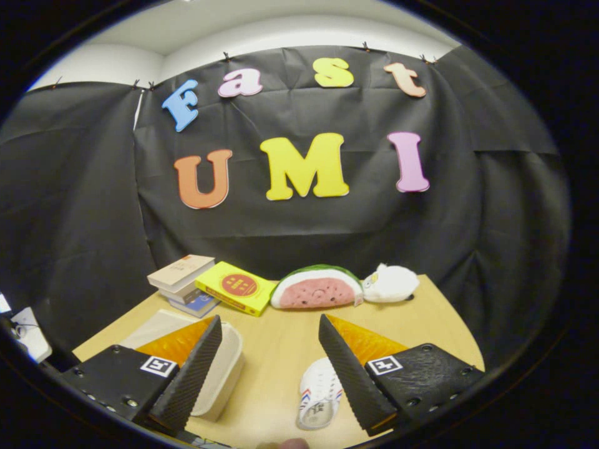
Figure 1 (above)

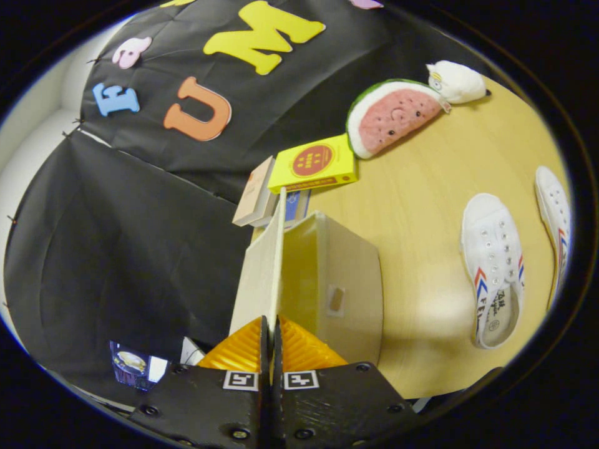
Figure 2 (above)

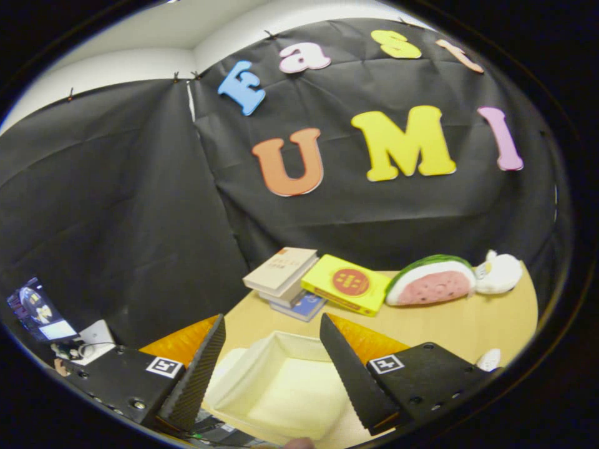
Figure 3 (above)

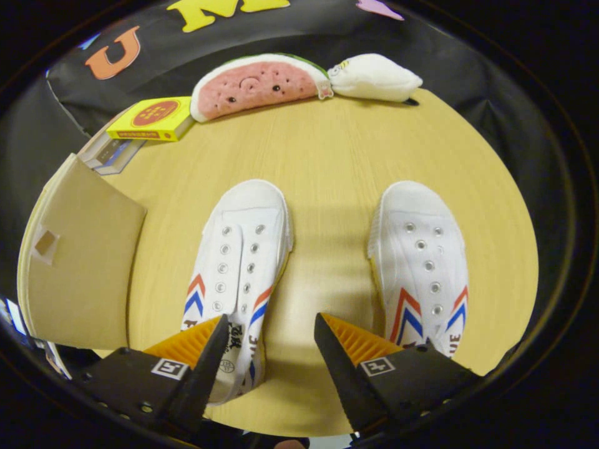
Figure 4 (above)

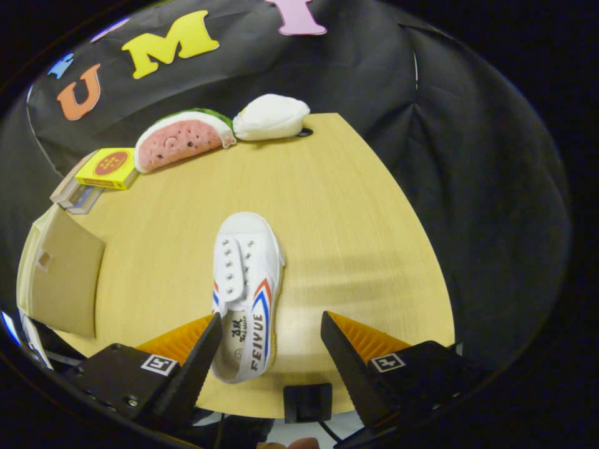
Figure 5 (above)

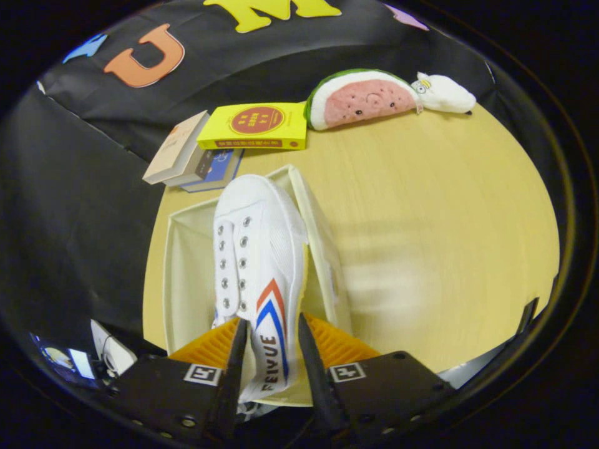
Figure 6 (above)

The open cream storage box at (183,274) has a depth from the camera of 9 inches.
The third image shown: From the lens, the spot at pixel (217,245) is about 41 inches away.
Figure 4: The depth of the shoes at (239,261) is 6 inches.
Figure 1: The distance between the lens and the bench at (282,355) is 16 inches.
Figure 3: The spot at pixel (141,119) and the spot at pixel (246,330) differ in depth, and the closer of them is the spot at pixel (246,330).
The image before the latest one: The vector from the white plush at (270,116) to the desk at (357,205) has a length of 12 inches.
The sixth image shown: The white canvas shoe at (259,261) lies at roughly 5 inches from the camera.
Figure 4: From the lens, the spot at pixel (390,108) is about 12 inches away.
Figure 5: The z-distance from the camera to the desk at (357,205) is 12 inches.
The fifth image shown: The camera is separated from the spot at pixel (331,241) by 11 inches.
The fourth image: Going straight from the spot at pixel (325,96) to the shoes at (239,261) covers 17 inches.
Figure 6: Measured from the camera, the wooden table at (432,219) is 12 inches away.
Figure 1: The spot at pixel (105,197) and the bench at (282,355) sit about 46 inches from each other.
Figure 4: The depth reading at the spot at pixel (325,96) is 14 inches.
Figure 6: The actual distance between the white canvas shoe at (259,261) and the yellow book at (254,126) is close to 17 inches.
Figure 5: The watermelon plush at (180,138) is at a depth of 15 inches.
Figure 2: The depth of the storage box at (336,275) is 9 inches.
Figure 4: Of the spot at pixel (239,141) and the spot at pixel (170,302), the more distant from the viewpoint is the spot at pixel (239,141).
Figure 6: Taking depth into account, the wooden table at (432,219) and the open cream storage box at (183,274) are 16 inches apart.
